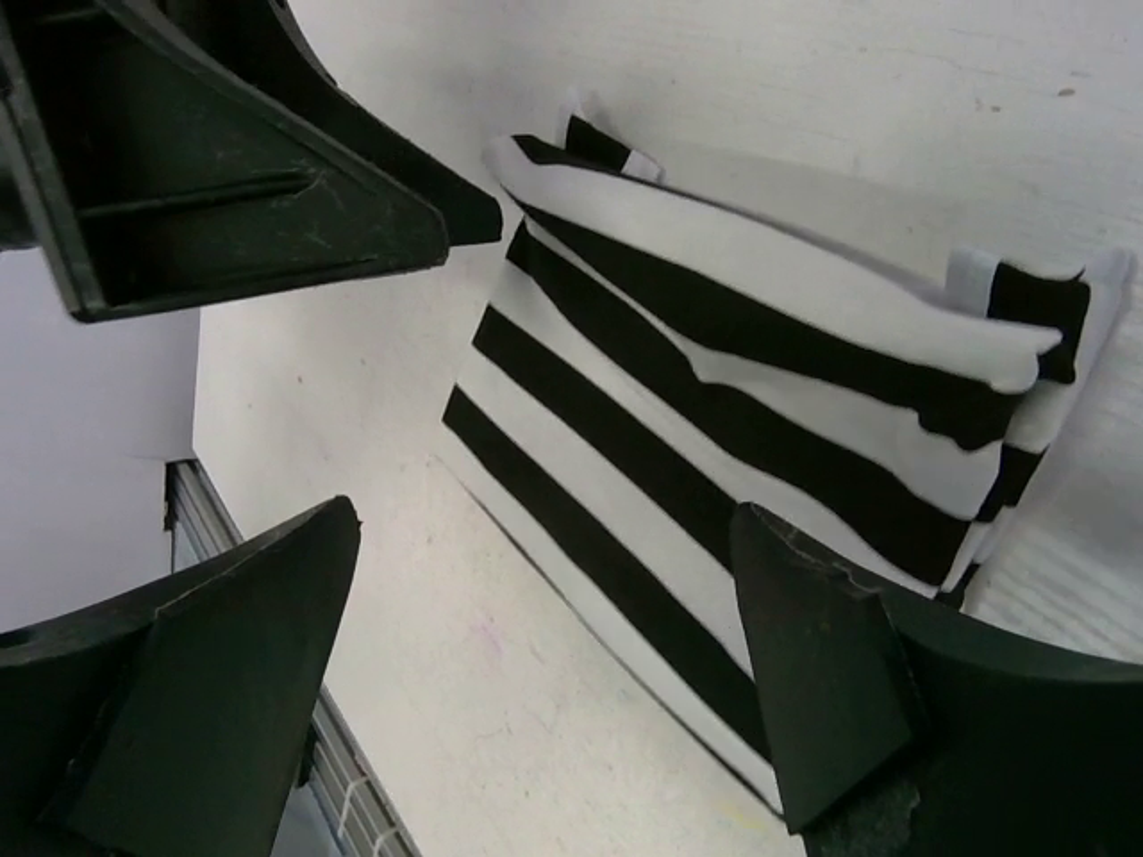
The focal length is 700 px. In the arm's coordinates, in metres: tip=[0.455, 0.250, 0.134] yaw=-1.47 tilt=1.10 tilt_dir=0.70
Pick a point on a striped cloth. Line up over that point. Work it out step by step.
Striped cloth: at (675, 365)
Where the gripper would land: (789, 481)
Error right in the picture ≈ -0.044 m
Error up in the picture ≈ 0.037 m
Picture right, in the arm's axes = (cos(yaw), sin(yaw)) = (cos(-1.47), sin(-1.47)) = (0.101, -0.995)
Picture up, in the arm's axes = (-sin(yaw), cos(yaw)) = (0.995, 0.101)
Move = error right × picture right + error up × picture up = -0.044 × (0.101, -0.995) + 0.037 × (0.995, 0.101) = (0.032, 0.048) m
Target = tip + move = (0.455, 0.250) + (0.032, 0.048) = (0.487, 0.298) m
Distance to move = √(0.032² + 0.048²) = 0.058 m
Lined up already (within 0.02 m)? 0.058 ≥ 0.02, so no
